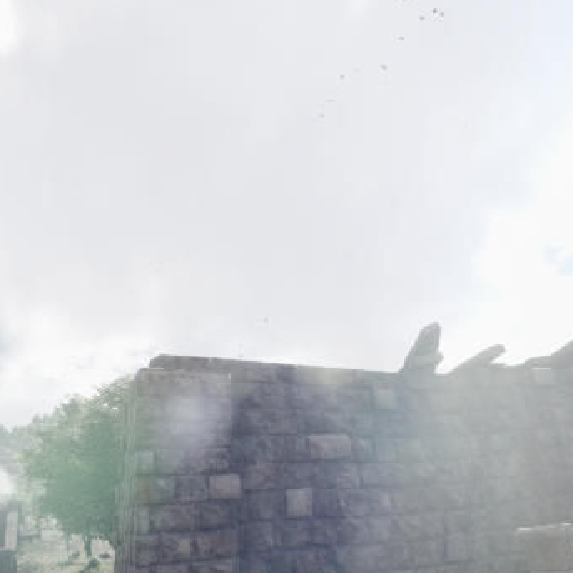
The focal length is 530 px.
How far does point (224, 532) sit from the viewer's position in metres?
6.51

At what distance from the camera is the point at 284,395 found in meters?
8.20

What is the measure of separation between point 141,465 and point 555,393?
833 centimetres

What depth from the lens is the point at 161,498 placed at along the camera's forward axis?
21.0ft

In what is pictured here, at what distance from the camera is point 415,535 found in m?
7.93

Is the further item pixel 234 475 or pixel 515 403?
pixel 515 403

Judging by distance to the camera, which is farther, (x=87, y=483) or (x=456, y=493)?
(x=87, y=483)

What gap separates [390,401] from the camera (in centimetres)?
886

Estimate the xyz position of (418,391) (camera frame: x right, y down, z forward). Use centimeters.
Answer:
(234, 197, 935)

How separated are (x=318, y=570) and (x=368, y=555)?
0.88 meters

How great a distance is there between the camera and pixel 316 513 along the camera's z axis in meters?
7.46

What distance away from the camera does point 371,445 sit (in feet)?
27.6

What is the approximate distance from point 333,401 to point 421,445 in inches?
69.9

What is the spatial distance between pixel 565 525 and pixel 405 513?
313 cm

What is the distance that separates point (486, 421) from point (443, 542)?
2497 millimetres

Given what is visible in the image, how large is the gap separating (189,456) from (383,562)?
3435mm

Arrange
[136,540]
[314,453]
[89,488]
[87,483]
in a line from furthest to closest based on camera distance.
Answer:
[89,488] → [87,483] → [314,453] → [136,540]

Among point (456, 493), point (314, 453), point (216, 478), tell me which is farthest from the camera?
point (456, 493)

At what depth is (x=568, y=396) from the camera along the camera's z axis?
35.1 feet

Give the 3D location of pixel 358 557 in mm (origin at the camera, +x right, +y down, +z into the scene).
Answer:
(1079, 4088, 7389)

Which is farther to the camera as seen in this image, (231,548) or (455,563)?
(455,563)

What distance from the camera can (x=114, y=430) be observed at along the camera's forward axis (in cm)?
2055

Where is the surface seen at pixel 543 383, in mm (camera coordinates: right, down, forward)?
(5048, 2028, 10461)
